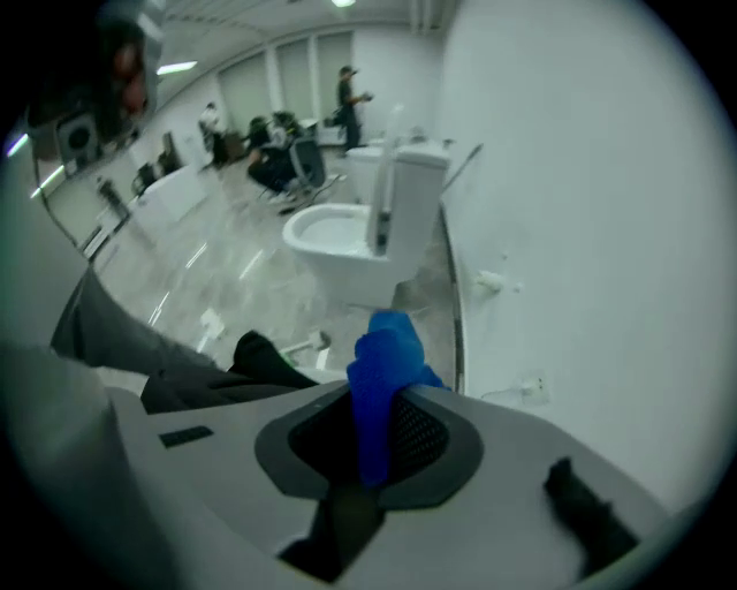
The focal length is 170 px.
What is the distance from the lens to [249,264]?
103.7cm

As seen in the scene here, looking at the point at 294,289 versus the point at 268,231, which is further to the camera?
the point at 268,231

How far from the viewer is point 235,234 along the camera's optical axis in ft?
4.012

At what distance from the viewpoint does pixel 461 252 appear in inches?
35.61

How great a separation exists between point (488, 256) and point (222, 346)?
1322 mm

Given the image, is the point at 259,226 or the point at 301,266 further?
the point at 259,226

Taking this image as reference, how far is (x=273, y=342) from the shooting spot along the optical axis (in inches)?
30.14

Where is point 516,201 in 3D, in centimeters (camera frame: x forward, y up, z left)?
(44.1, 31.9, -48.4)

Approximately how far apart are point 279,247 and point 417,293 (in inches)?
39.23

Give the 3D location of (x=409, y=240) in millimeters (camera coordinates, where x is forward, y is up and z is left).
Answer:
(494, 164, -110)

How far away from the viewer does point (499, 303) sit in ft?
1.728

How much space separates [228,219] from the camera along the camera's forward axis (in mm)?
1361

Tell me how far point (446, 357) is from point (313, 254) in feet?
2.422

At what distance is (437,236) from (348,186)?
1164 mm

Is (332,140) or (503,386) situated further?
(332,140)

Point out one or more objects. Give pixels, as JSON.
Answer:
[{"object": "blue cloth", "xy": [386, 357]}]

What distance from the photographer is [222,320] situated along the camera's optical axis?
0.797 metres

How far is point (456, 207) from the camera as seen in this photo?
1032 millimetres
